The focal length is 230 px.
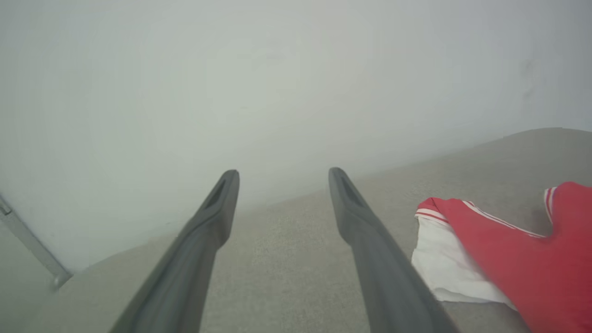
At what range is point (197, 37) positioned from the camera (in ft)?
1.444

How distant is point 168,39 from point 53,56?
21.7 centimetres

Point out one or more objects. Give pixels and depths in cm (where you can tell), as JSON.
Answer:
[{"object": "garment", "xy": [508, 258], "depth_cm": 19.5}, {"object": "grey strip", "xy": [32, 245]}]

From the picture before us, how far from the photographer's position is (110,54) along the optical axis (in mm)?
419

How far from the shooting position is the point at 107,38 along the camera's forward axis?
16.07 inches

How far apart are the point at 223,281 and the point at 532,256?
1.066 feet

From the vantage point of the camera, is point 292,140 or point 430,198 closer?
point 430,198

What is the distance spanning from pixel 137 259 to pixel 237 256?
0.198m

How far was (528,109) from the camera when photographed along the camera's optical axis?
26.52 inches

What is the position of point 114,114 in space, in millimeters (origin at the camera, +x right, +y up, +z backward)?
(-374, 96, -457)

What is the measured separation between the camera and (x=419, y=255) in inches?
10.27

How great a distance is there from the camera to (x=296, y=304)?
0.241m

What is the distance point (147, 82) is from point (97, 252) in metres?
0.465

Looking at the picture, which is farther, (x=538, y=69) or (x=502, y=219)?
(x=538, y=69)

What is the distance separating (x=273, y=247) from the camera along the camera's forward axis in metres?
0.325

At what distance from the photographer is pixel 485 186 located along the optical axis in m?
0.345

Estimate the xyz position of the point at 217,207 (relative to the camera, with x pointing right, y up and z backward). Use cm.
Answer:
(-2.9, -1.8, -8.4)

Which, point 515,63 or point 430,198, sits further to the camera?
point 515,63
